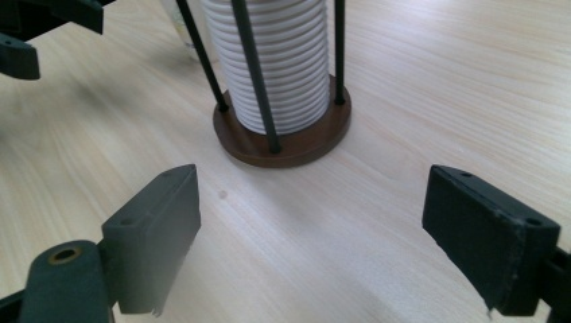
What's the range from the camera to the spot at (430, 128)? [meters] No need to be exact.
I'd say 0.21 m.
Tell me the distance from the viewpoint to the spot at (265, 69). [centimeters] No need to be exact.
17 cm, roughly.
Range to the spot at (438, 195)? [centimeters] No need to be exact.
Depth: 9 cm.
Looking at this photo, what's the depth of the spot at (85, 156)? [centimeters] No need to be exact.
The camera is 24 cm from the spot at (85, 156).
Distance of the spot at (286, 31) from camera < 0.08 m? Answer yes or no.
No
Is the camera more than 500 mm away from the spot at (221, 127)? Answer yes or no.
No
